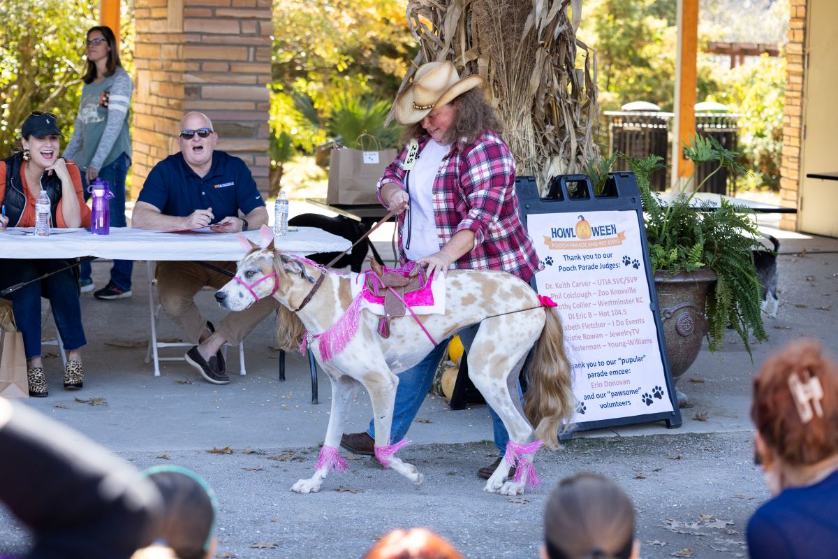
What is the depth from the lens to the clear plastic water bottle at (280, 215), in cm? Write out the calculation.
Edge pixels: (282, 190), (280, 235)
True size across the view ≈ 25.4 cm
Size in pixels = √((282 − 280)² + (235 − 190)²) = 45 px
Focal length ≈ 1930 px
Depth = focal length × true size ÷ size in pixels = 1930 × 25.4 ÷ 45 = 1089.4 cm
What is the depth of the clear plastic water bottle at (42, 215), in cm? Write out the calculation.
Edge pixels: (43, 189), (42, 235)
True size across the view ≈ 24.6 cm
Size in pixels = √((43 − 42)² + (235 − 189)²) = 46 px
Depth = focal length × true size ÷ size in pixels = 1930 × 24.6 ÷ 46 = 1032.1 cm
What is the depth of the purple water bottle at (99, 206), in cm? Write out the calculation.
Edge pixels: (99, 178), (101, 235)
True size across the view ≈ 31.4 cm
Size in pixels = √((101 − 99)² + (235 − 178)²) = 57 px
Depth = focal length × true size ÷ size in pixels = 1930 × 31.4 ÷ 57 = 1063.2 cm
